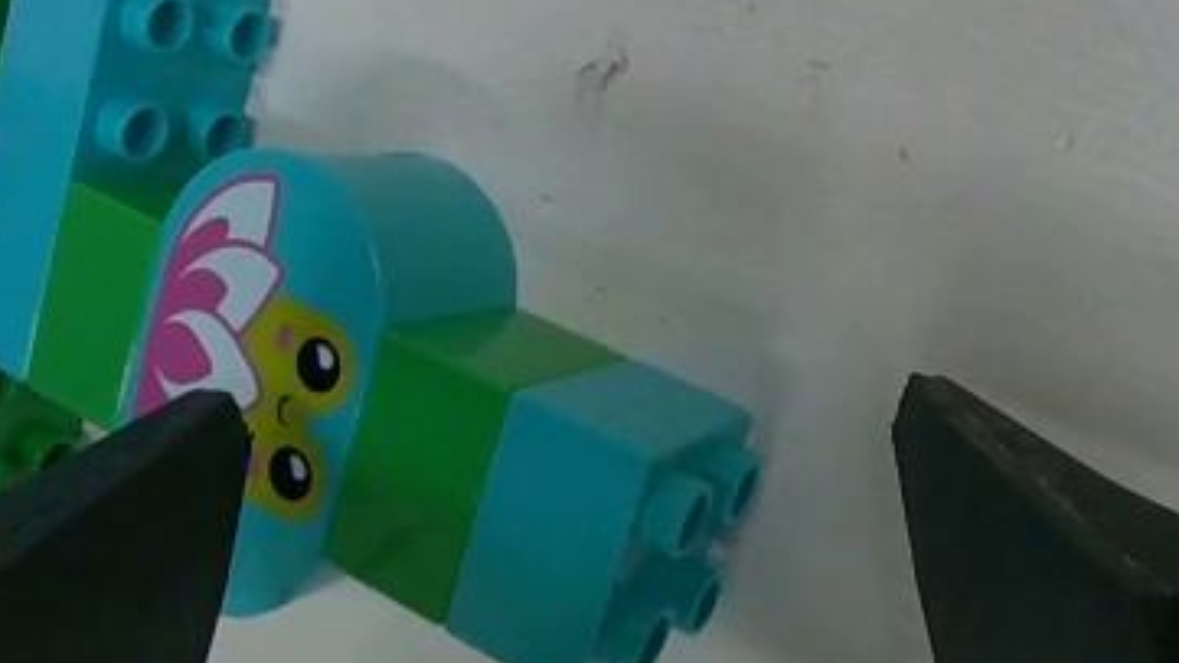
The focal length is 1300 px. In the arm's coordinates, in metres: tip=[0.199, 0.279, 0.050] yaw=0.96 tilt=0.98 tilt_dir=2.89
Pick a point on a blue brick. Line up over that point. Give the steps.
Blue brick: pixel (625, 471)
Spot straight below the gripper: (568, 411)
Offset right in the picture: about 0.009 m
Offset up in the picture: about -0.006 m
Picture right, in the arm's axes = (cos(yaw), sin(yaw)) = (cos(0.96), sin(0.96)) = (0.574, 0.819)
Picture up, in the arm's axes = (-sin(yaw), cos(yaw)) = (-0.819, 0.574)
Move = offset right * picture right + offset up * picture up = 0.009 * (0.574, 0.819) + (-0.006) * (-0.819, 0.574) = (0.010, 0.004) m
Goal = tip + move = (0.199, 0.279) + (0.010, 0.004) = (0.209, 0.283) m
Distance to move = sqrt(0.010^2 + 0.004^2) = 0.011 m
Already lined up (within 0.02 m)? 0.011 < 0.02, so yes
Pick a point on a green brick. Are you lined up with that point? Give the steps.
Green brick: pixel (445, 383)
Spot straight below the gripper: (568, 411)
Offset right in the picture: about -0.015 m
Offset up in the picture: about 0.003 m
Picture right, in the arm's axes = (cos(yaw), sin(yaw)) = (cos(0.96), sin(0.96)) = (0.574, 0.819)
Picture up, in the arm's axes = (-sin(yaw), cos(yaw)) = (-0.819, 0.574)
Move = offset right * picture right + offset up * picture up = -0.015 * (0.574, 0.819) + 0.003 * (-0.819, 0.574) = (-0.011, -0.011) m
Goal = tip + move = (0.199, 0.279) + (-0.011, -0.011) = (0.188, 0.268) m
Distance to move = sqrt((-0.011)^2 + (-0.011)^2) = 0.016 m
Lined up (within 0.02 m)? 0.016 < 0.02, so yes
